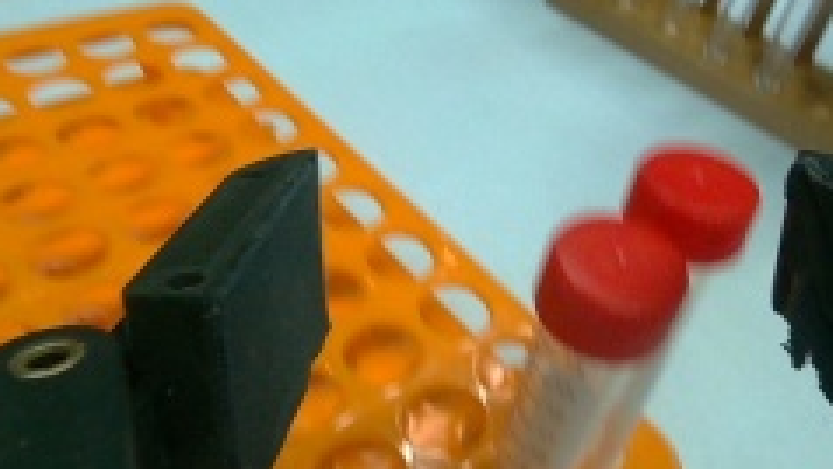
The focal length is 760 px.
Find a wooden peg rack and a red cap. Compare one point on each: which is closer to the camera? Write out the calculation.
Wooden peg rack: pixel (824, 113), depth ~ 37.3 cm
Red cap: pixel (614, 278), depth ~ 10.5 cm
Depths: 10.5 < 37.3
Closer to the camera: red cap
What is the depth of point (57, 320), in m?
0.17
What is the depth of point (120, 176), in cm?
21.0
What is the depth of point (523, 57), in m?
0.39
